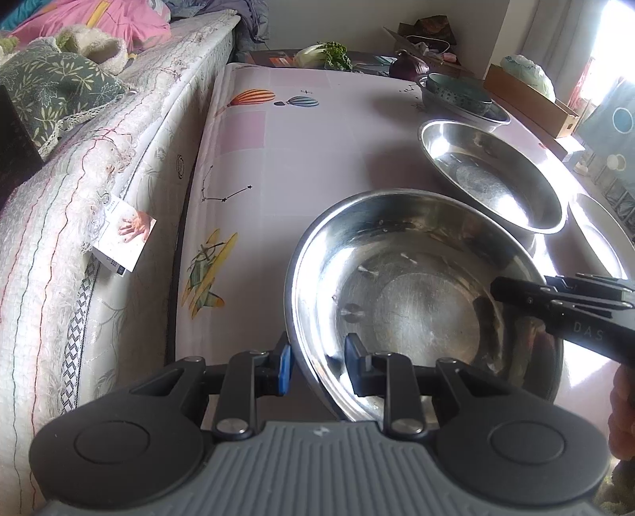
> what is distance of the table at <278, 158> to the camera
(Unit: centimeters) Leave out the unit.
28.5
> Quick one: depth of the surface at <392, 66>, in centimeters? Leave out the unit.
59.0
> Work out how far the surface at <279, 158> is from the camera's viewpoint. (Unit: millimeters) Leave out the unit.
286
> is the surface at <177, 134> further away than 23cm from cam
Yes
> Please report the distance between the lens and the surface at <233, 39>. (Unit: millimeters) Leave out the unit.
1199
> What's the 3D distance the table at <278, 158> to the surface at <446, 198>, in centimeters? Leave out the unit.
17.0
